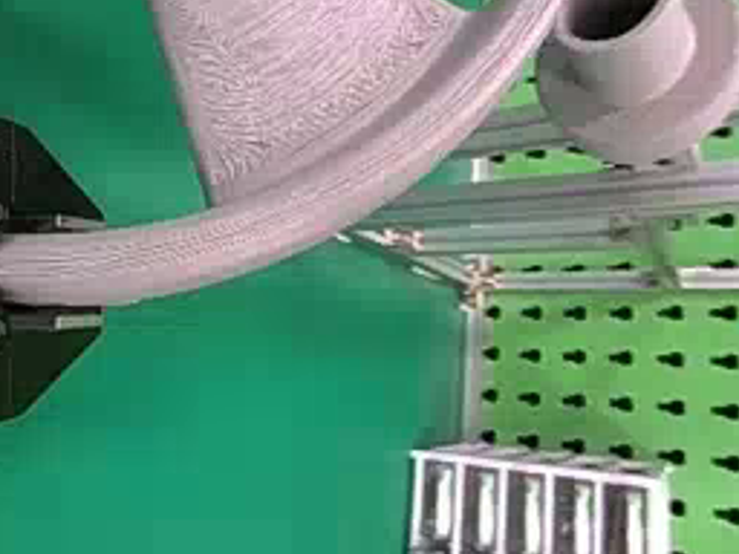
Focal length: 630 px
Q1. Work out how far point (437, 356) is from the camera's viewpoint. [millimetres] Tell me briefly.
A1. In this image, the depth of point (437, 356) is roughly 696 mm.

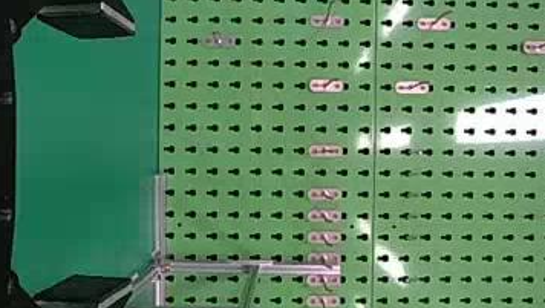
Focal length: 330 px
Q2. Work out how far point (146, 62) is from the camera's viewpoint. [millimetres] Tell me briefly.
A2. In this image, the depth of point (146, 62) is roughly 696 mm.

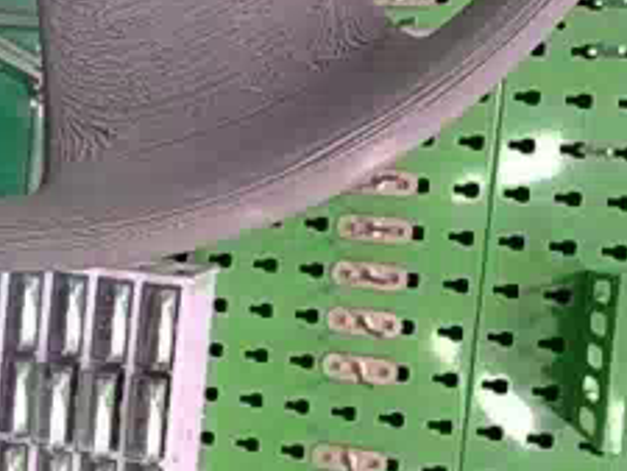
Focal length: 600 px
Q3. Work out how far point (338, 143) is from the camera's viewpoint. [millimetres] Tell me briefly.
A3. In this image, the depth of point (338, 143) is roughly 110 mm.

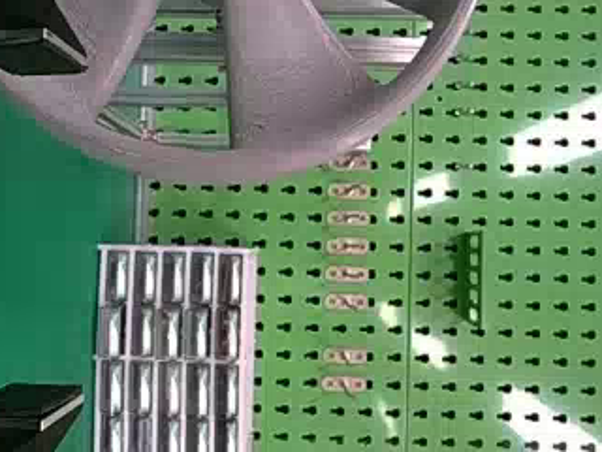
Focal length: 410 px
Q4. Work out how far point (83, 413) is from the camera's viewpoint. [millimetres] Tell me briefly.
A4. In this image, the depth of point (83, 413) is roughly 556 mm.

